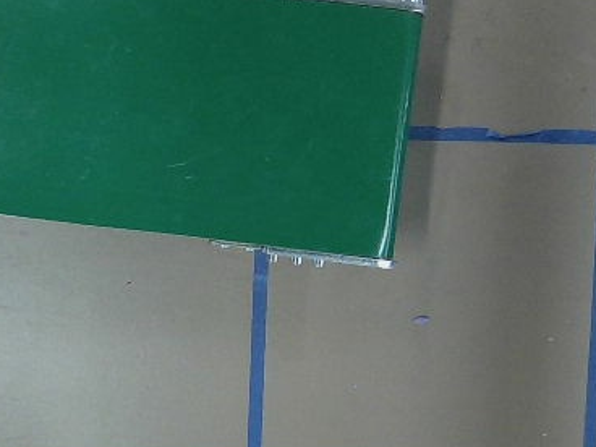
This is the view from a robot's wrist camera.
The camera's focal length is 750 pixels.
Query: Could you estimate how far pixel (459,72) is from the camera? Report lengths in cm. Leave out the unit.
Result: 53.6
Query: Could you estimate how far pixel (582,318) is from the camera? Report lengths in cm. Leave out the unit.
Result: 55.4
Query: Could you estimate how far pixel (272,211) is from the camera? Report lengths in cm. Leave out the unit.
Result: 45.6
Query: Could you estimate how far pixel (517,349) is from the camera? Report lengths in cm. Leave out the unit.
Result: 55.0
